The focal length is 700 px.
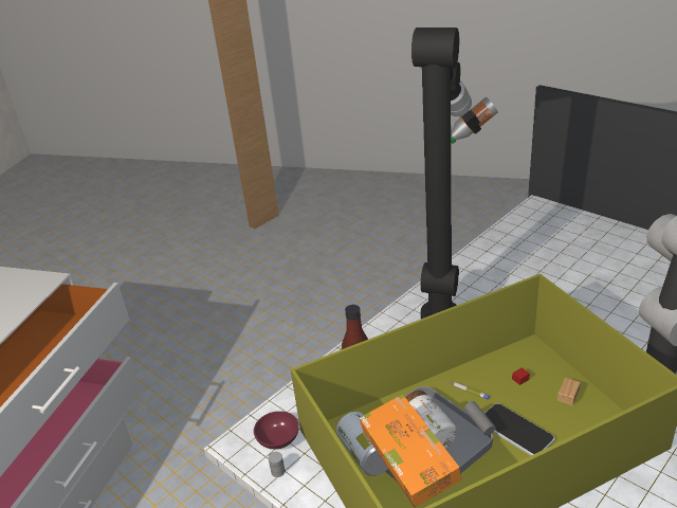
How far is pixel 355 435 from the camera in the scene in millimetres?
1295

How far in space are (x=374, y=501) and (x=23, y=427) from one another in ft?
2.984

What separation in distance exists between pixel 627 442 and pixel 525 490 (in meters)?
0.226

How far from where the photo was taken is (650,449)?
1284mm

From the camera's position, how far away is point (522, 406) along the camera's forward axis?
143.8cm

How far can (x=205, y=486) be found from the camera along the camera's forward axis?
6.977 feet

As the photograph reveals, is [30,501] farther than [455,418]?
Yes

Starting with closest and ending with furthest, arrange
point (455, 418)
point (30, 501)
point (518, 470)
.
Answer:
point (518, 470) < point (455, 418) < point (30, 501)

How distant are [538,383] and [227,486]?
1081mm

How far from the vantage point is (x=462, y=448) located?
1358mm

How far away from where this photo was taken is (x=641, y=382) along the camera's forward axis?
4.364ft

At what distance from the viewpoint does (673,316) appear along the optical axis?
4.269 feet

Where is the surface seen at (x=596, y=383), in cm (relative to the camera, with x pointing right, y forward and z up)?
(54.2, 146.3, -27.3)

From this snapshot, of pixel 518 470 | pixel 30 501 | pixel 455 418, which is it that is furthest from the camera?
pixel 30 501

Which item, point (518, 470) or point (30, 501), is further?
point (30, 501)

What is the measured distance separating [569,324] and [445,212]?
356 mm

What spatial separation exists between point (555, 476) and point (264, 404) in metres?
0.625

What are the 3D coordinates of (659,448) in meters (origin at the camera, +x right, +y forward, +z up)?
(0.601, 1.299, -0.363)

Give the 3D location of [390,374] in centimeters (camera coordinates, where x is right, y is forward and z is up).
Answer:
(11.1, 147.0, -25.4)

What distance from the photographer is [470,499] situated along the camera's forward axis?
3.593 feet

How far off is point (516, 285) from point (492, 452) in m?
0.368

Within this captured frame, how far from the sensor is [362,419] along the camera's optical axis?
1.259 metres
